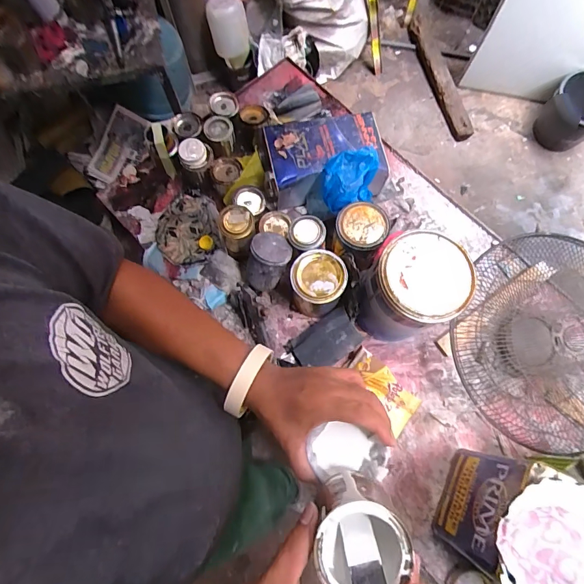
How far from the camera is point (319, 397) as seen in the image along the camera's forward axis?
14.62 inches

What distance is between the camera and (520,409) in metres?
0.771

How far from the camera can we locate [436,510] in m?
0.704

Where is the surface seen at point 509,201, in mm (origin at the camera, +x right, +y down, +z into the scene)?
(1000, -417, 1718)

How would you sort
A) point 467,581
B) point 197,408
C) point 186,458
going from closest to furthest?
point 186,458 < point 197,408 < point 467,581

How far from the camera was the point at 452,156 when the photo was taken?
175.4cm

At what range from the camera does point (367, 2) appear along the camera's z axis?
5.759 feet

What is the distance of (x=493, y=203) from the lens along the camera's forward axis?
1.712 meters

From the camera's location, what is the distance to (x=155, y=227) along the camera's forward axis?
0.858m

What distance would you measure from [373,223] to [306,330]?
10.26 inches

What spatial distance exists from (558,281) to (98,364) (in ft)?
2.979

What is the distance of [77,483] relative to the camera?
0.275 metres

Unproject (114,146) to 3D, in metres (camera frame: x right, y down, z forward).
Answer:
(-0.653, -0.535, 1.376)

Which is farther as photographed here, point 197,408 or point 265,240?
point 265,240

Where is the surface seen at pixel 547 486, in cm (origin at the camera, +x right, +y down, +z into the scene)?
(33.6, 25.7, 49.2)

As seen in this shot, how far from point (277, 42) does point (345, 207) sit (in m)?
1.216

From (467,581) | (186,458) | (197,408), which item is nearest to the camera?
(186,458)

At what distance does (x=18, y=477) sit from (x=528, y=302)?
93.2 cm

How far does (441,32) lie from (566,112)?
31.06 inches

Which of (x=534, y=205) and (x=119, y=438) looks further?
(x=534, y=205)

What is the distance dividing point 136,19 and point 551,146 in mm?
1844

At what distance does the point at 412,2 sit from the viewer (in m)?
1.933

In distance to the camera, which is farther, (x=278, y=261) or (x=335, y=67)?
(x=335, y=67)
